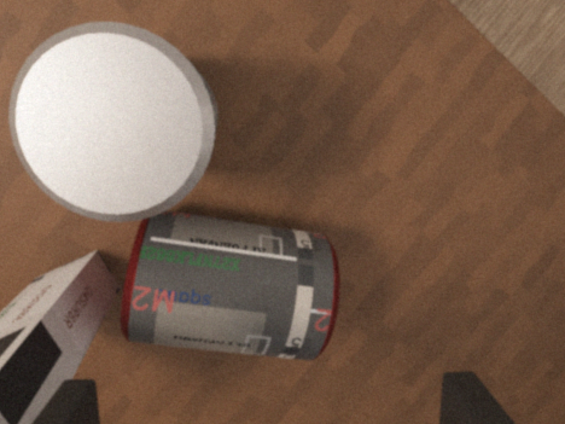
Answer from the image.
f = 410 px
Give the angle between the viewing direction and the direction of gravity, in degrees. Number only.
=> 18
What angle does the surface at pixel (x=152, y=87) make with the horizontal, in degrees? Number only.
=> 0
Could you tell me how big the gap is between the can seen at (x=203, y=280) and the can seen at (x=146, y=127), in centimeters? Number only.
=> 1.9
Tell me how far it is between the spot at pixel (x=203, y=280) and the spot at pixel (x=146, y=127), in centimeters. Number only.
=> 9.5
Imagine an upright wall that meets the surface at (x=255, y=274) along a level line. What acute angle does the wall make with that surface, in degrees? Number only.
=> 55
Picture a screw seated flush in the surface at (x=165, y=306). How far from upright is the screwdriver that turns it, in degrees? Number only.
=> 2
